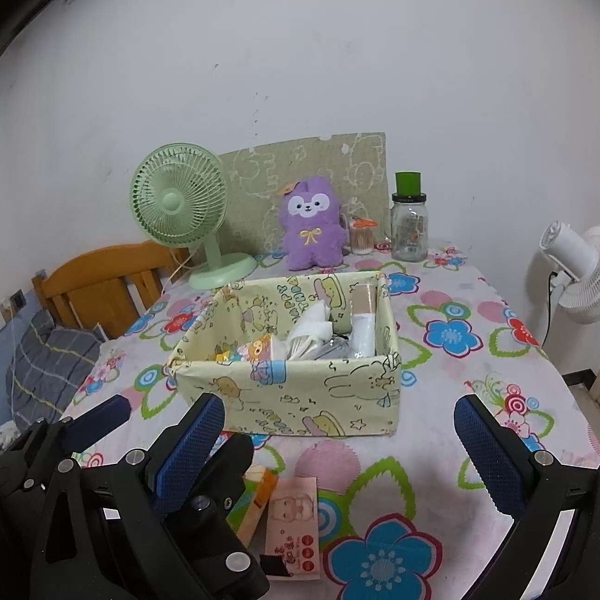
Would you mind estimating how wide the purple plush seen at (316, 236) is?
a) 20.5 cm b) 12.2 cm c) 4.3 cm d) 7.3 cm
=> b
Which has the larger depth value, the box seen at (267, 396) or the purple plush seen at (316, 236)?
a) the box b) the purple plush
=> b
